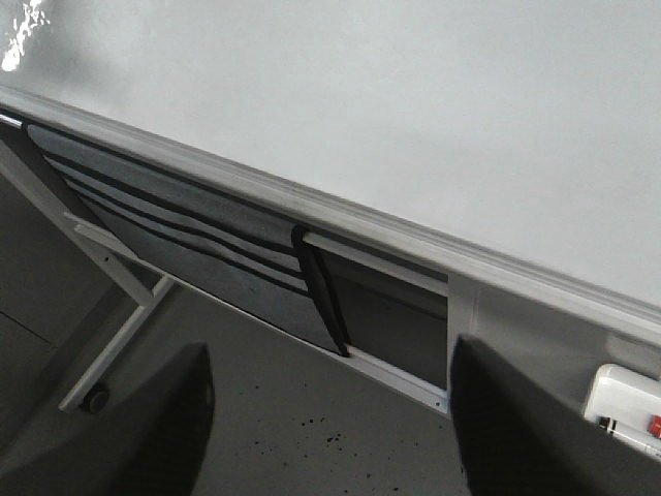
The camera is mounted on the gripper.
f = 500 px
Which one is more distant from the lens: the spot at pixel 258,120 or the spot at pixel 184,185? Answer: the spot at pixel 184,185
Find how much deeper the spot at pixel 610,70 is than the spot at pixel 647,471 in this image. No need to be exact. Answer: about 6 inches
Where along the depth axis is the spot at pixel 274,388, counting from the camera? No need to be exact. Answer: about 44 inches
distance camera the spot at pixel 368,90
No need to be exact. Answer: about 11 inches
